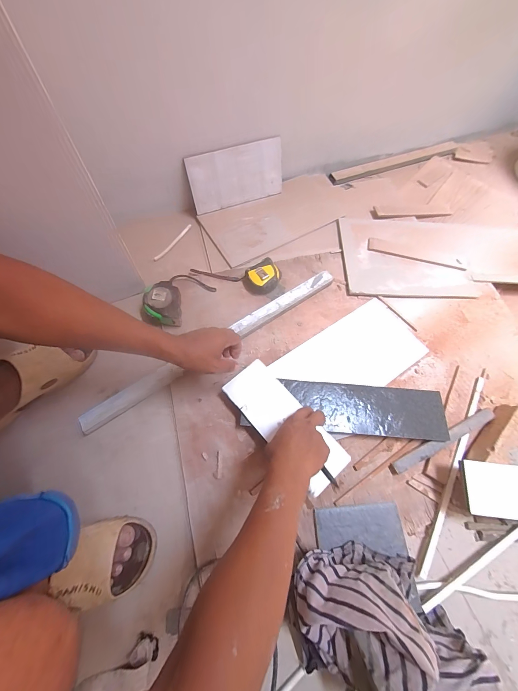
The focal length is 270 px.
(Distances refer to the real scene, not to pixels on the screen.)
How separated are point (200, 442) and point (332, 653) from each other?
0.347m

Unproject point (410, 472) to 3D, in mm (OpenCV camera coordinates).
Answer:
(287, 240, 517)

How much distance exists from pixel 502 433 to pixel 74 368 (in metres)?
0.809

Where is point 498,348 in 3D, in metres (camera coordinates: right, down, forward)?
(0.537, 0.006, 0.615)

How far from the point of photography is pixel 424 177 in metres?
0.871

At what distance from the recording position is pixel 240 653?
0.225 metres

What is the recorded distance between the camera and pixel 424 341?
0.619 metres

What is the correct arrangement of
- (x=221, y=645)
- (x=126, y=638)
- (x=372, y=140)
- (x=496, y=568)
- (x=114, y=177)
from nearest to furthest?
(x=221, y=645) → (x=126, y=638) → (x=496, y=568) → (x=114, y=177) → (x=372, y=140)

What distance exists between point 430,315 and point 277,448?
1.632ft

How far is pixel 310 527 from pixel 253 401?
0.241 m

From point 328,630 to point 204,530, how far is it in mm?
222

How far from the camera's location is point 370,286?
2.137 ft

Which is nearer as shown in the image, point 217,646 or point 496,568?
point 217,646

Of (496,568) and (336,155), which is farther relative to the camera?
(336,155)

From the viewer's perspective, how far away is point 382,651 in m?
0.336

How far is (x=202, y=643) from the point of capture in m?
0.228

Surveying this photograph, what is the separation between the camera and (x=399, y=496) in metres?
0.495

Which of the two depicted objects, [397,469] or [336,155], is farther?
[336,155]

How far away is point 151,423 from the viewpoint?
532 millimetres

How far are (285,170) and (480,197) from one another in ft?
2.000

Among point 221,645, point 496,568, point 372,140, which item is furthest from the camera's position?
point 372,140

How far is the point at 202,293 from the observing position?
643 mm

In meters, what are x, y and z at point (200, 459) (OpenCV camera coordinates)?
(-0.110, 0.214, 0.513)
